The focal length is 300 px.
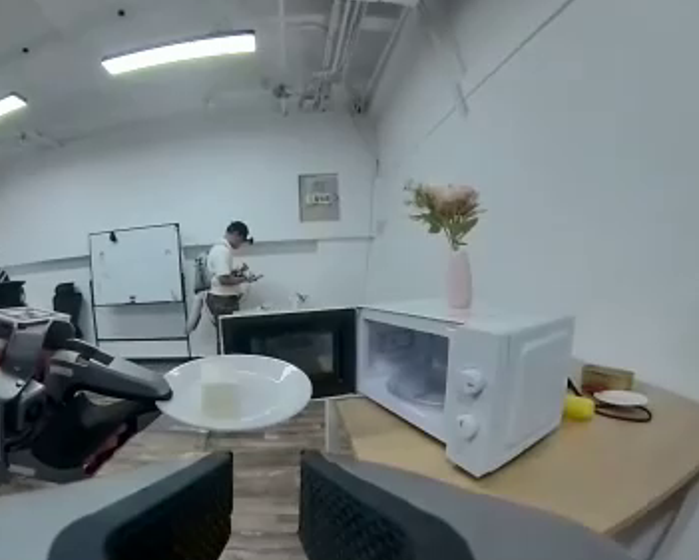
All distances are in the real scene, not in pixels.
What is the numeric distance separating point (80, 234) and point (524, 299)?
4164 millimetres

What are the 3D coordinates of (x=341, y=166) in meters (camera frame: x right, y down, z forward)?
(-0.057, -1.302, 3.423)

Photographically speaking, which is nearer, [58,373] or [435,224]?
[58,373]

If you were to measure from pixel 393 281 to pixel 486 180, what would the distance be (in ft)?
5.04

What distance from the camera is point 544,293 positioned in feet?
4.39

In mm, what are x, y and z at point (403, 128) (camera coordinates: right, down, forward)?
(533, -1377, 2711)

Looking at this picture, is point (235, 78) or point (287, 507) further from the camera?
point (235, 78)

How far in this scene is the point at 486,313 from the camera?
587 mm

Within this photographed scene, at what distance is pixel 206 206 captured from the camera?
3022 millimetres

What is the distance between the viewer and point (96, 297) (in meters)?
2.62

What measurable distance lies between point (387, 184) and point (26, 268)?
4.52m

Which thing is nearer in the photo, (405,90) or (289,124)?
(405,90)

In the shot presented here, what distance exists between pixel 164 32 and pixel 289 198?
204.4 cm

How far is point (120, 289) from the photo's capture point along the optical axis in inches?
106.21

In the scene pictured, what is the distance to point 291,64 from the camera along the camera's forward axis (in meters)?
2.62

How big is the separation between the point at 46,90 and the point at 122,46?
1.10m

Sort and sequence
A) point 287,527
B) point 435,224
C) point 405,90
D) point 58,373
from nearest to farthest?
point 58,373
point 435,224
point 287,527
point 405,90

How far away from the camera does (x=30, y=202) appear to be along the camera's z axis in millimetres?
2403

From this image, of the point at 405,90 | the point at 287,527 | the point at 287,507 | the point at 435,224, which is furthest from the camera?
the point at 405,90

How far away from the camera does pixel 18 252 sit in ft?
7.73

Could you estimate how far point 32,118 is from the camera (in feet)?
6.77

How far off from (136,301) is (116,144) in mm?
1941

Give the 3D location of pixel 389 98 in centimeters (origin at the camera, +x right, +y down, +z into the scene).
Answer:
(46.9, -182.1, 291.5)
